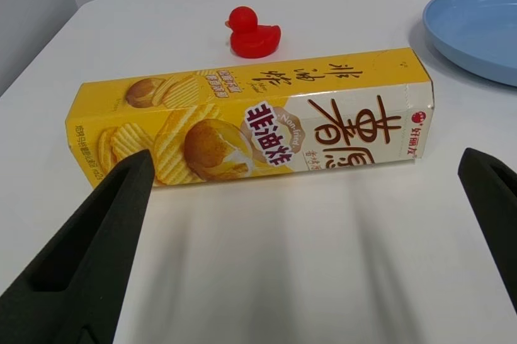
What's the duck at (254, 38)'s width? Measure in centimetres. Roughly 3.5 cm
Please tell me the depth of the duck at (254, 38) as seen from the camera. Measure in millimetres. Roughly 383 mm
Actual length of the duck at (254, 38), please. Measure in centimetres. Roughly 5.1 cm
